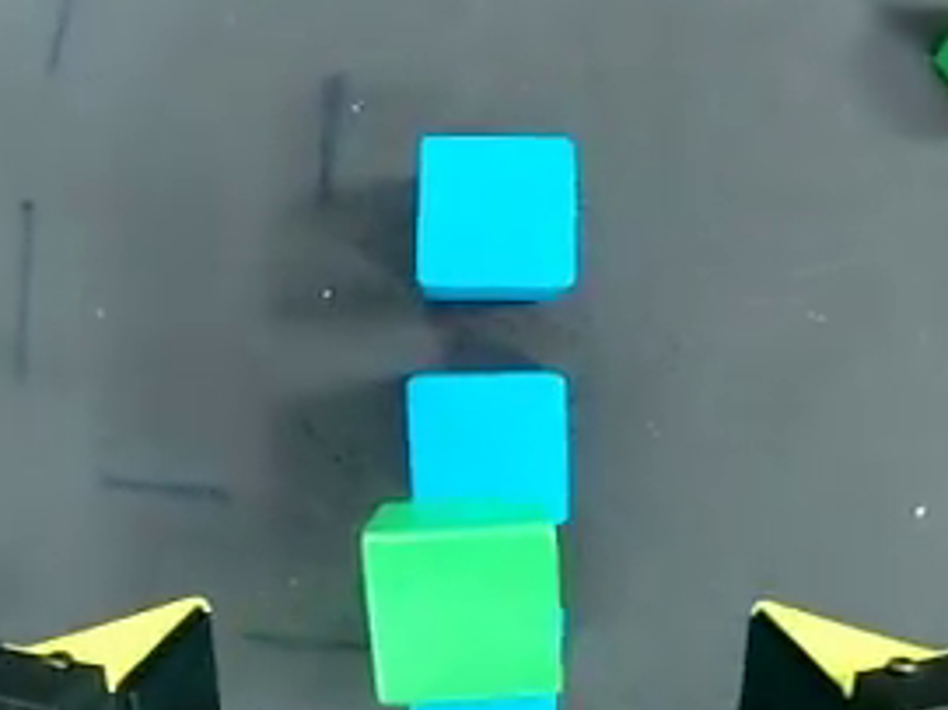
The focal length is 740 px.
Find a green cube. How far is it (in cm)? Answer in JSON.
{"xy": [463, 571], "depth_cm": 11.1}
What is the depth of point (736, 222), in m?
0.170
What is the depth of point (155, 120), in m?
0.170
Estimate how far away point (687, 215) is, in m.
0.170
